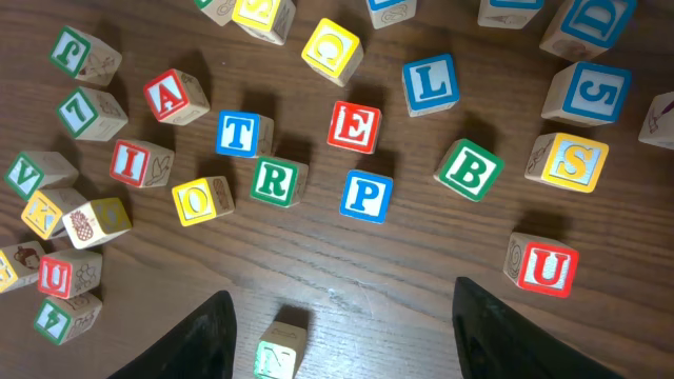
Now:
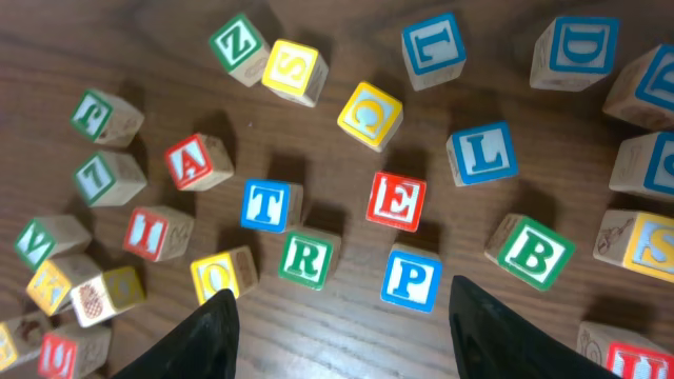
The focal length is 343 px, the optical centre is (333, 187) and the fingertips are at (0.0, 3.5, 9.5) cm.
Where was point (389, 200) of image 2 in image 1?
[347, 126]
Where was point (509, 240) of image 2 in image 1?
[449, 159]
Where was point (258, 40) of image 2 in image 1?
out of view
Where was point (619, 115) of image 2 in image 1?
[552, 50]
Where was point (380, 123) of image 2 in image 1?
[340, 56]
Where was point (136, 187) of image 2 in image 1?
[118, 124]
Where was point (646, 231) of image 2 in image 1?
[562, 148]
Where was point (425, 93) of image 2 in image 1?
[385, 31]
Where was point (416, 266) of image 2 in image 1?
[370, 184]
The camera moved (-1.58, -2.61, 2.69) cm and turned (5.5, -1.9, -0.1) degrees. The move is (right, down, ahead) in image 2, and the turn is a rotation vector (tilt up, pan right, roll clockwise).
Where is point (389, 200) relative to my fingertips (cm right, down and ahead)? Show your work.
Match in image 1: (347, 126)
Lens distortion: small
With the camera's turn undone = (347, 126) rotated by (-5.5, 1.9, 0.1) degrees = (358, 159)
Shift in y = 159 - 200 = -41 px
Pixels from centre = 159 - 187 = -28 px
Depth = (focal length * move down - pixels from centre * move ahead) / shift = (343 * (-2.61) - (-28) * 2.69) / (-41) = (-895.23 - (-75.32)) / (-41) = -819.91 / (-41) = 20.0 cm
Right of the camera = (x - centre x) * depth / focal length = (389 - 333) * 20.0 / 343 = 3.3 cm
Down from the camera = (y - centre y) * depth / focal length = (200 - 187) * 20.0 / 343 = 0.8 cm
Offset = (right, down, depth) - fingertips = (3.3, 0.8, 20.0) - (0.0, 3.5, 9.5) = (3.3, -2.7, 10.5) cm
If I closed now, would that point be between the fingertips? no
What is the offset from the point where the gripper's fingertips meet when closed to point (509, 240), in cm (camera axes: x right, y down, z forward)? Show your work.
Match in image 1: (449, 159)
Lens distortion: small
With the camera's turn undone = (449, 159) rotated by (-5.5, 1.9, 0.1) degrees = (461, 192)
Shift in x = 461 - 509 = -48 px
Pixels from centre = 461 - 333 = 128 px
Depth = (focal length * move right - pixels from centre * move ahead) / shift = (343 * (-1.58) - 128 * 2.69) / (-48) = (-541.94 - 344.32) / (-48) = -886.26 / (-48) = 18.5 cm
Right of the camera = (x - centre x) * depth / focal length = (509 - 333) * 18.5 / 343 = 9.5 cm
Down from the camera = (y - centre y) * depth / focal length = (240 - 187) * 18.5 / 343 = 2.9 cm
Offset = (right, down, depth) - fingertips = (9.5, 2.9, 18.5) - (0.0, 3.5, 9.5) = (9.5, -0.6, 9.0) cm
If I closed now, would that point be between the fingertips? no
